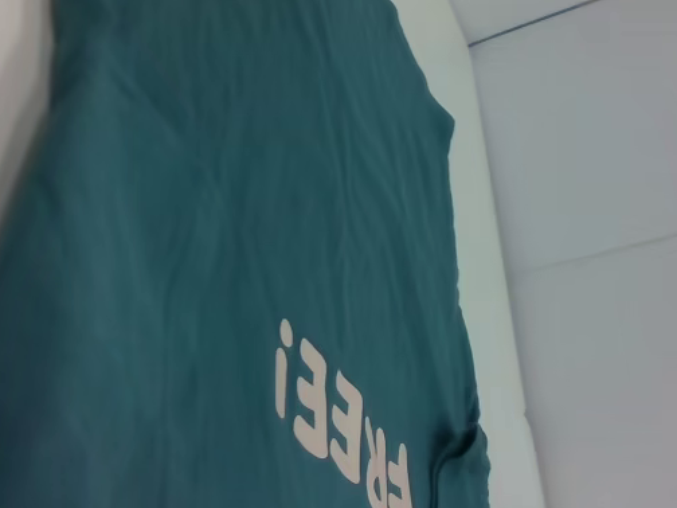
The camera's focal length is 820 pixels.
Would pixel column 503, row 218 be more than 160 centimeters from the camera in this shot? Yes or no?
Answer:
no
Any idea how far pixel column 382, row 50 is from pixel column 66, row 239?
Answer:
51.0 centimeters
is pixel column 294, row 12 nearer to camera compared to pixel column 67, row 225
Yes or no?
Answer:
no
